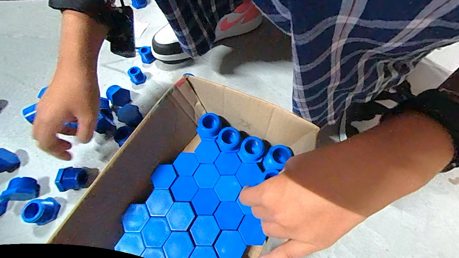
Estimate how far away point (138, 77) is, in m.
0.409
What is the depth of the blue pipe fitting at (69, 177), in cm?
32.2
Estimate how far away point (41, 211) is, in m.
0.291
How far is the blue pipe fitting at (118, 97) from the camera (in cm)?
39.6
